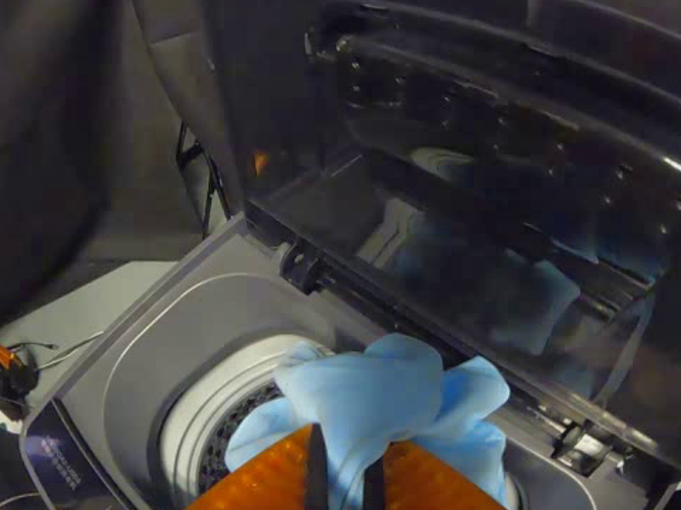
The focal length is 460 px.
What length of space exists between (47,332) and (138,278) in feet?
1.102

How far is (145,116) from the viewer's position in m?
0.978

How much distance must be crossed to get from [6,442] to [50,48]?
842 millimetres

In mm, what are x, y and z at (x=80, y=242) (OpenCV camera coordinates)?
(-726, -34, 1153)

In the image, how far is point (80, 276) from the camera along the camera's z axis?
47.59 inches

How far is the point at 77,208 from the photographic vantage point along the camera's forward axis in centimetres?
105.9

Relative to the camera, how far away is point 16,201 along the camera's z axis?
0.898 meters

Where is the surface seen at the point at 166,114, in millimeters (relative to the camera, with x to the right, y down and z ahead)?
(-415, -382, 1004)

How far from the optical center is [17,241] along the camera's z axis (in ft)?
3.220

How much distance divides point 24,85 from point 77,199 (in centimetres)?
39.8

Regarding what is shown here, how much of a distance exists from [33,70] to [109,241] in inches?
25.51

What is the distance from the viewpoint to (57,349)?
1.086 m

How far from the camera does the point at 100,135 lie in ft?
3.092

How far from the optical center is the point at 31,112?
0.770 meters

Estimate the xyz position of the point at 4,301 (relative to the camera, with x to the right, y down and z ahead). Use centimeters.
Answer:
(-95.5, 15.8, 106.7)

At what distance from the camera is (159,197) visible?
1.217 metres

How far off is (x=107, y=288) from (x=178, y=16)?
2.924 ft
